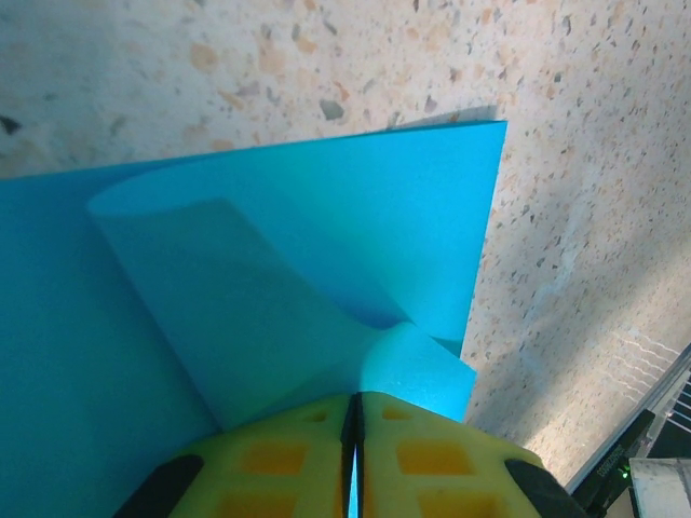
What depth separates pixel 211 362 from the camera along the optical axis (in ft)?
0.205

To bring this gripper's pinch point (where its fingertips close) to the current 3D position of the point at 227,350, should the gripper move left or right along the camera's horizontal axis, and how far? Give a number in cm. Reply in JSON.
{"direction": "left", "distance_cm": 1.9}

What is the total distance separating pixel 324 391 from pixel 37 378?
48 mm

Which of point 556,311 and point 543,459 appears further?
point 543,459

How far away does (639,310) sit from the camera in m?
0.241

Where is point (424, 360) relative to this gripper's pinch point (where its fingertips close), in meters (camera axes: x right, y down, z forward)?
(0.018, -0.010, 0.007)

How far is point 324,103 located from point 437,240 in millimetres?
38

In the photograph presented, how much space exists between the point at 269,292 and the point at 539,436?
19.8 centimetres

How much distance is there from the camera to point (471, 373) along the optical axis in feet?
0.395

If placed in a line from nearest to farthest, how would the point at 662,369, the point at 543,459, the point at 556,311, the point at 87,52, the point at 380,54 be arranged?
the point at 87,52 < the point at 380,54 < the point at 556,311 < the point at 543,459 < the point at 662,369

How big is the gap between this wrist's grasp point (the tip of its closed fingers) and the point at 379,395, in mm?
12

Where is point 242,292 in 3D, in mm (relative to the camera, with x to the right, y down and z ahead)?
(-15, 5, 61)

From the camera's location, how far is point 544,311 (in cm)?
14.6

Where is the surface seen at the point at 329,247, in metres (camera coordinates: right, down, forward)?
(-0.003, -0.002, 0.068)

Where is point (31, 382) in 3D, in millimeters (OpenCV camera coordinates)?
(-36, 14, 48)

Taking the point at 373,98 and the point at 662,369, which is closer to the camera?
the point at 373,98

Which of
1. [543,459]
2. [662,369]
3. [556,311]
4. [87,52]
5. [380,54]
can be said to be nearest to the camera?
[87,52]

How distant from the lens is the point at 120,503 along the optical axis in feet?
0.206

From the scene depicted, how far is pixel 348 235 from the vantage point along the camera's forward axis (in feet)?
0.229

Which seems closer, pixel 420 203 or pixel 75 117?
pixel 75 117

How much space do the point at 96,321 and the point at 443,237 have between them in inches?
2.46

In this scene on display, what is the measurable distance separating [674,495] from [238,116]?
11.0 centimetres

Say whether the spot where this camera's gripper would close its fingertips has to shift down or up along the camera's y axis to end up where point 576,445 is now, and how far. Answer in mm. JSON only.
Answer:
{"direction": "down", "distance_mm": 89}

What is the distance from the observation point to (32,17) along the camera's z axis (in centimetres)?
3.8

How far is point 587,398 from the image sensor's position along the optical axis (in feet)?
0.802

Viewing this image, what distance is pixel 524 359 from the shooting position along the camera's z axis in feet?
0.499

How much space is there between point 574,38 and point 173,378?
0.107 meters
